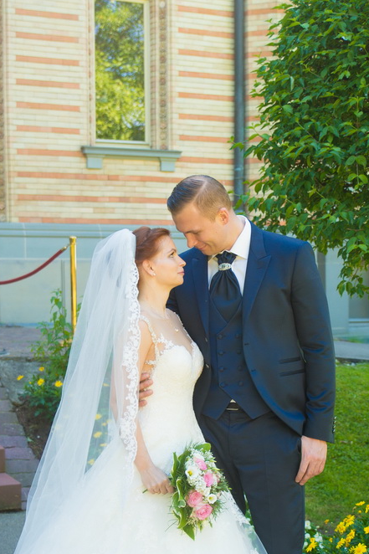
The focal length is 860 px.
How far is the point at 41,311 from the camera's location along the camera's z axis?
513 inches

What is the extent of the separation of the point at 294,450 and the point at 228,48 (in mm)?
11775

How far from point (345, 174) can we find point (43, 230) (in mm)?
8172

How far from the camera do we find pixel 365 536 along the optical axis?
179 inches

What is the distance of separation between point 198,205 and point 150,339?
1.95 feet

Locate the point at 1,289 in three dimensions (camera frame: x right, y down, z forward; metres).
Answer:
(-2.70, 0.19, 12.81)

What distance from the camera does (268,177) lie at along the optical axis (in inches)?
258

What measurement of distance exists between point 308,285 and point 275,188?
8.62ft

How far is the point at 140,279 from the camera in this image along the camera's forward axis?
3.74 metres

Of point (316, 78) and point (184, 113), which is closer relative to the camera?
point (316, 78)

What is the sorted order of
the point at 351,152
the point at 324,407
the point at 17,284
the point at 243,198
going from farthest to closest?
1. the point at 17,284
2. the point at 243,198
3. the point at 351,152
4. the point at 324,407

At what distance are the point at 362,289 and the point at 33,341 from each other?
199 inches

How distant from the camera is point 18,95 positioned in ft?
43.4

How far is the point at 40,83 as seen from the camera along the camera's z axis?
527 inches

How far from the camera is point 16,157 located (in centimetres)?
1322

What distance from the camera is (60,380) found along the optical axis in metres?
7.90

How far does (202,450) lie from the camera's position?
11.4 ft

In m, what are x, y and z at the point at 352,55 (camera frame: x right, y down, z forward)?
(1.07, -1.41, 5.58)

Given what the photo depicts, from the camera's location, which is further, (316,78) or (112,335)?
(316,78)

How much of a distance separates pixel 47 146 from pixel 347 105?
845cm

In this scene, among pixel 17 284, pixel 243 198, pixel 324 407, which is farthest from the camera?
pixel 17 284

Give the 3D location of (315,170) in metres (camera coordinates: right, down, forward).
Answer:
(0.88, -0.71, 5.81)

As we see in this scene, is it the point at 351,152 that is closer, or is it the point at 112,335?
the point at 112,335
